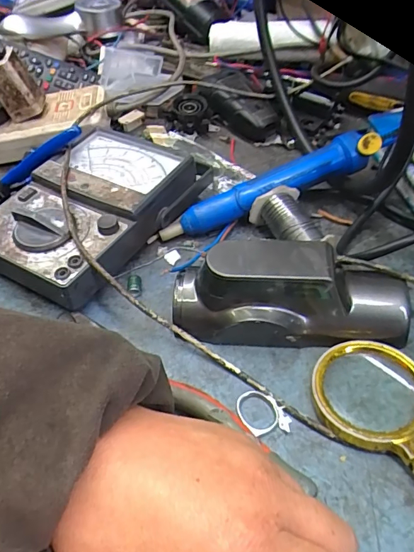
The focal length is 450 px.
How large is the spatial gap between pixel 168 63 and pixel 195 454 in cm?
47.5

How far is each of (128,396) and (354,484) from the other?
0.457ft

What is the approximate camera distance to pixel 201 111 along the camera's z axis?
0.474 meters

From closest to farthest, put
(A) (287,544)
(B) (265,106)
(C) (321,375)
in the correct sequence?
(A) (287,544) < (C) (321,375) < (B) (265,106)

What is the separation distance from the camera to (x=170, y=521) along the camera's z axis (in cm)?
16.8

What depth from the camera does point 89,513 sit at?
17.4 centimetres

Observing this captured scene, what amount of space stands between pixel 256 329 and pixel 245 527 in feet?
0.499

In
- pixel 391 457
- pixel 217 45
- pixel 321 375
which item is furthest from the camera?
pixel 217 45

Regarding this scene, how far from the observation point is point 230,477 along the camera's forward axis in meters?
0.183

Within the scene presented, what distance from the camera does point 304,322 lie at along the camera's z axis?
29.7cm

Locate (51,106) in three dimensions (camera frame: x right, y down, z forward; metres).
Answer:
(-0.160, -0.174, 0.463)

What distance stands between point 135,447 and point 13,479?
0.048 m

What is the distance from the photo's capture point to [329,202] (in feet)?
1.316

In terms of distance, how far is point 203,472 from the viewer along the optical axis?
0.183m

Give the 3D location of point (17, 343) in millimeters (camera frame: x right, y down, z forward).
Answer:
(-85, 30, 201)

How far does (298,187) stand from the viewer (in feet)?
1.208

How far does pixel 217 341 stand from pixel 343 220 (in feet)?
0.517

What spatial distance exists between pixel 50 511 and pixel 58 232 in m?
0.214

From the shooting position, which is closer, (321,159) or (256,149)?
(321,159)

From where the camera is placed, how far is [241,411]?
10.98 inches

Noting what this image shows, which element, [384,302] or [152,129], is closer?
[384,302]

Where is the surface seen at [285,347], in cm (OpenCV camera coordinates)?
(5.4, 4.9, 30.7)
